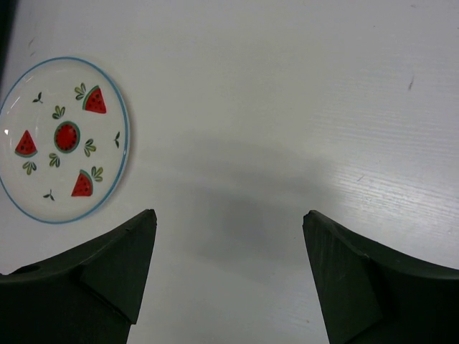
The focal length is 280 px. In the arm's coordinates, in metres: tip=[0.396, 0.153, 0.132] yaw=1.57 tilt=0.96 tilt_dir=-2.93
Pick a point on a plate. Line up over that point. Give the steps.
Plate: pixel (64, 121)
Going straight down, the gripper lands at: (270, 206)
Error right in the image: about -0.255 m
Error up in the image: about 0.104 m
Image right, in the arm's axes = (cos(yaw), sin(yaw)) = (cos(1.57), sin(1.57)) = (0.001, 1.000)
Image up, in the arm's axes = (-sin(yaw), cos(yaw)) = (-1.000, 0.001)
Move = error right * image right + error up * image up = -0.255 * (0.001, 1.000) + 0.104 * (-1.000, 0.001) = (-0.104, -0.255) m
Target = tip + move = (0.396, 0.153) + (-0.104, -0.255) = (0.292, -0.102) m
Distance to move = sqrt((-0.104)^2 + (-0.255)^2) = 0.275 m
Lined up to begin with (within 0.02 m)? 0.275 >= 0.02, so no
